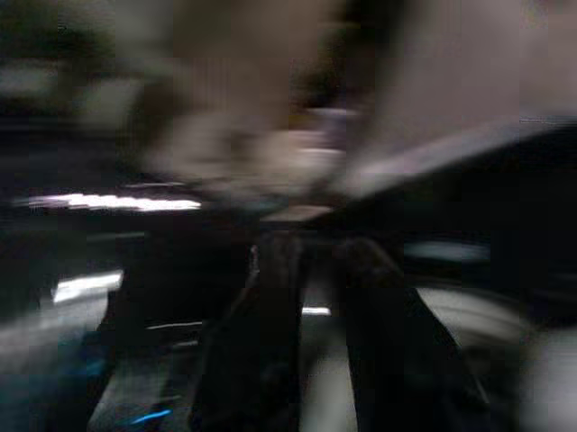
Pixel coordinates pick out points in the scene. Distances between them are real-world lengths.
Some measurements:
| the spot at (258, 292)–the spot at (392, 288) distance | 2.7 cm |
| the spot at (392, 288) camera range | 7.3 cm |
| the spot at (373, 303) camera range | 7.1 cm |
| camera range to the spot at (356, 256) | 8.4 cm |
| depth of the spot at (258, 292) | 6.9 cm |
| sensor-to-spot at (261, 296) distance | 6.8 cm |
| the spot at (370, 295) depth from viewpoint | 7.3 cm |
